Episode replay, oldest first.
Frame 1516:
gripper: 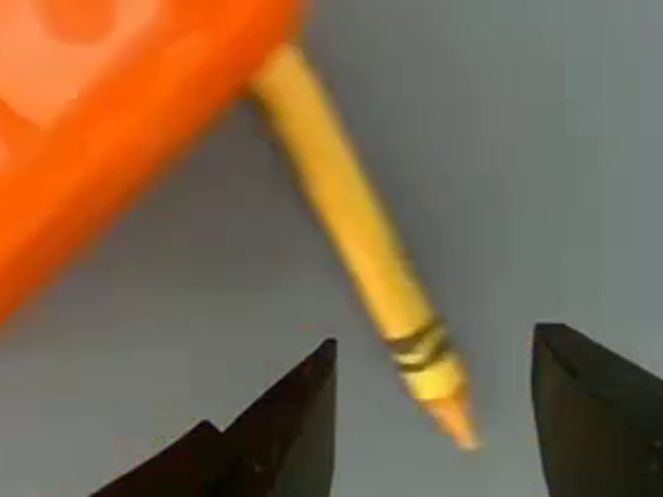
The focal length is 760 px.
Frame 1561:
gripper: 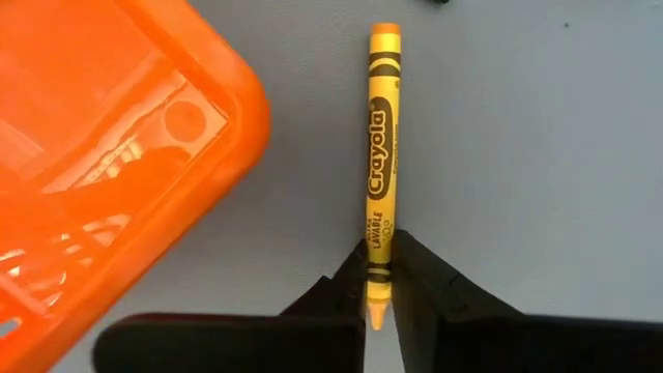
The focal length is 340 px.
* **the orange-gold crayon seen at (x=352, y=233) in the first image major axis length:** 7.4 cm
